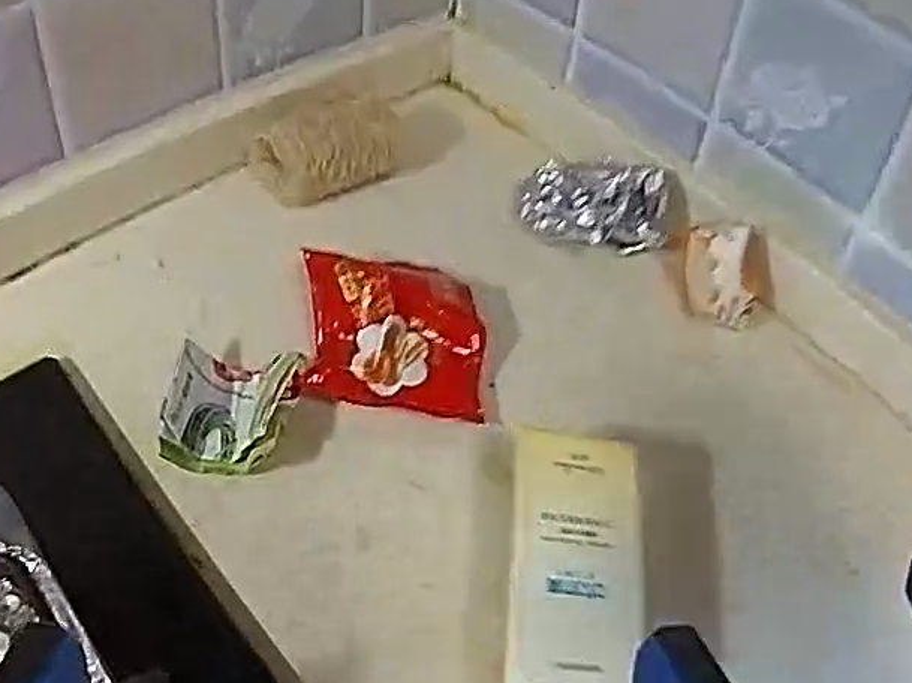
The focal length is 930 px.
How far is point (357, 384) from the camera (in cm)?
41.0
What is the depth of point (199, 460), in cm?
38.8
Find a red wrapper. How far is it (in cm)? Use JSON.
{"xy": [402, 336], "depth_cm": 41.3}
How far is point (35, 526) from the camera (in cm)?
36.7
